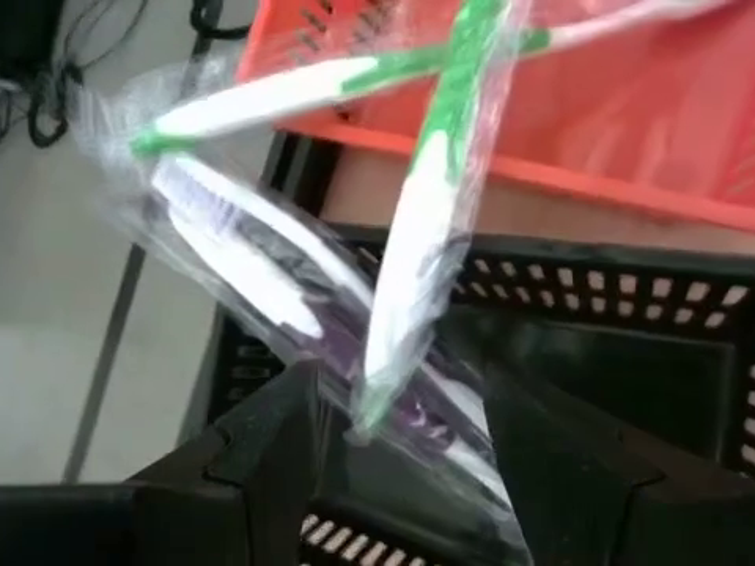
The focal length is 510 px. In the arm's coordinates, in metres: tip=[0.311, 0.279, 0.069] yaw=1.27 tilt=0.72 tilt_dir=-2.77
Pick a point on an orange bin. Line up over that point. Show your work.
Orange bin: pixel (677, 120)
Spot straight below the gripper: (397, 377)
Error right in the picture ~ 0.063 m
Error up in the picture ~ 0.075 m
Picture right, in the arm's axes = (cos(yaw), sin(yaw)) = (cos(1.27), sin(1.27)) = (0.296, 0.955)
Picture up, in the arm's axes = (-sin(yaw), cos(yaw)) = (-0.955, 0.296)
Move = error right * picture right + error up * picture up = 0.063 * (0.296, 0.955) + 0.075 * (-0.955, 0.296) = (-0.053, 0.082) m
Goal = tip + move = (0.311, 0.279) + (-0.053, 0.082) = (0.258, 0.361) m
Distance to move = sqrt((-0.053)**2 + 0.082**2) = 0.098 m
Lined up before moving (within 0.02 m)? 0.098 >= 0.02, so no
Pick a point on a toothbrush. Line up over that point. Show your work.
Toothbrush: pixel (320, 85)
Spot straight below the gripper: (397, 377)
Error right in the picture ~ -0.020 m
Error up in the picture ~ 0.074 m
Picture right, in the arm's axes = (cos(yaw), sin(yaw)) = (cos(1.27), sin(1.27)) = (0.296, 0.955)
Picture up, in the arm's axes = (-sin(yaw), cos(yaw)) = (-0.955, 0.296)
Move = error right * picture right + error up * picture up = -0.020 * (0.296, 0.955) + 0.074 * (-0.955, 0.296) = (-0.077, 0.003) m
Goal = tip + move = (0.311, 0.279) + (-0.077, 0.003) = (0.234, 0.282) m
Distance to move = sqrt((-0.077)**2 + 0.003**2) = 0.077 m
Lined up before moving (within 0.02 m)? 0.077 >= 0.02, so no
